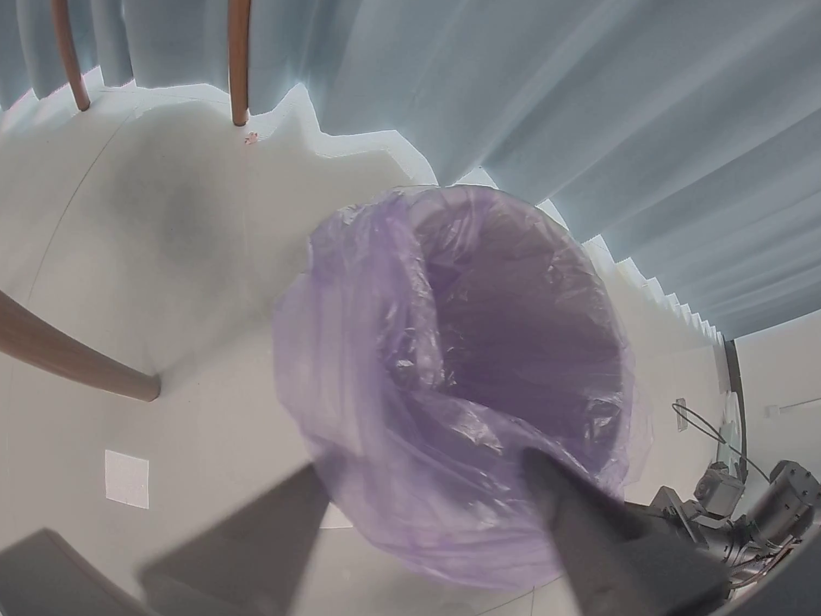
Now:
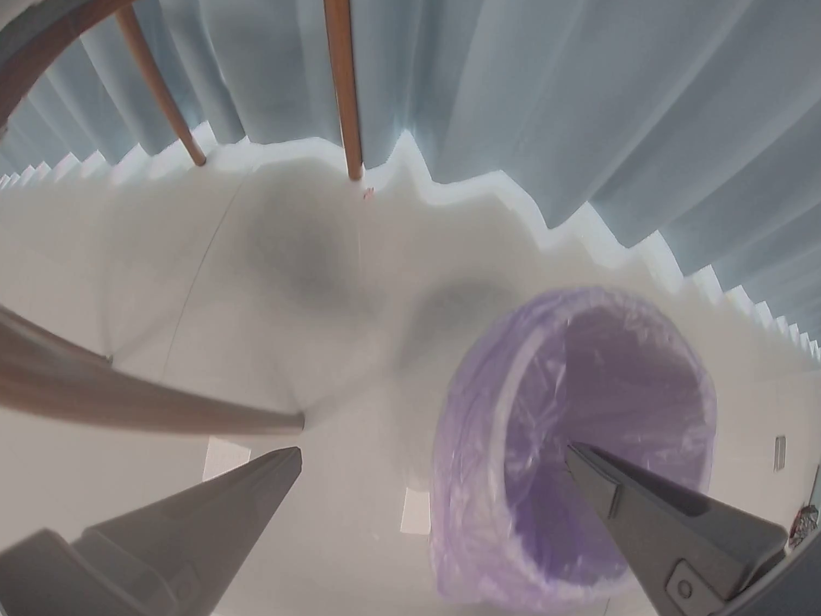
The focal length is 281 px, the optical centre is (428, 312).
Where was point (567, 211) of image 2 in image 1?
[459, 170]
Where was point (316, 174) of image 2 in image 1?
[198, 118]
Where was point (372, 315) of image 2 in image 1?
[241, 264]
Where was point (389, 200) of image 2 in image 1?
[273, 149]
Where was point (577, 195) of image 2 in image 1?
[469, 150]
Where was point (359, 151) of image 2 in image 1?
[245, 94]
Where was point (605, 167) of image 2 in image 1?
[496, 118]
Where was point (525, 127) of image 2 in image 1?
[421, 83]
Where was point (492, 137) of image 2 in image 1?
[386, 88]
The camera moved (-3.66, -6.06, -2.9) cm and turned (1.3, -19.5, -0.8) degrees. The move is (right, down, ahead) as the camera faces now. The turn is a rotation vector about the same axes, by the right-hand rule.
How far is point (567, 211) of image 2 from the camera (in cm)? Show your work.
Match in image 1: (459, 170)
Lens distortion: too large to triangulate
Depth by eye: about 43.3 cm
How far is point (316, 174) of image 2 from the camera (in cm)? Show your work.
Match in image 1: (198, 118)
Lens distortion: too large to triangulate
Depth by eye: about 47.7 cm
